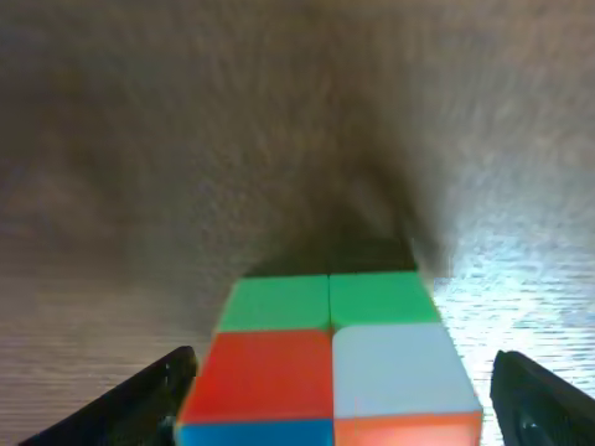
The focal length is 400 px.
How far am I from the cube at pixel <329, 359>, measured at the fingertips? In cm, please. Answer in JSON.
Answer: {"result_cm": 2.4}
